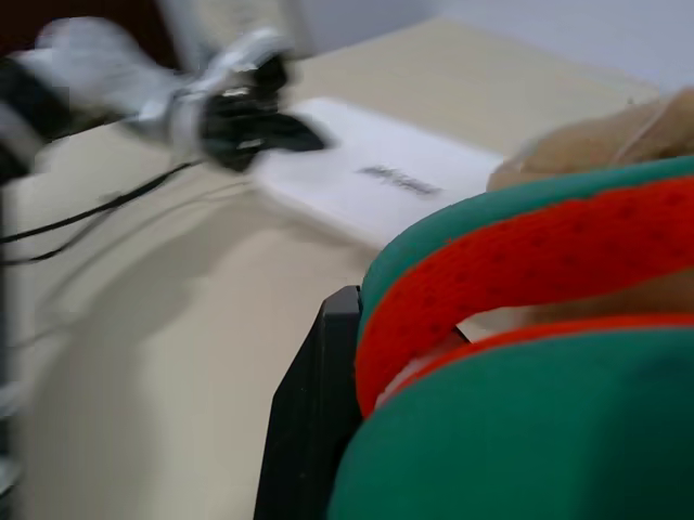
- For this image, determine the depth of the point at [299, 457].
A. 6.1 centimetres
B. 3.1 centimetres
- A. 6.1 centimetres
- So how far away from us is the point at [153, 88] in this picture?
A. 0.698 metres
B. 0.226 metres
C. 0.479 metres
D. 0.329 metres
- D. 0.329 metres
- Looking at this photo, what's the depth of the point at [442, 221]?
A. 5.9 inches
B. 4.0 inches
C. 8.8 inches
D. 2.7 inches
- D. 2.7 inches
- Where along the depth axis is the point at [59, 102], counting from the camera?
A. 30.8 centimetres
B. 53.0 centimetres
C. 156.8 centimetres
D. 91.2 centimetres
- A. 30.8 centimetres
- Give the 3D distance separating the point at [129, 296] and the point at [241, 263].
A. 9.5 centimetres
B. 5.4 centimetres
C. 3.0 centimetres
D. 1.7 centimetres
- A. 9.5 centimetres
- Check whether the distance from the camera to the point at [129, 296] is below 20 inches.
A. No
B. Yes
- B. Yes
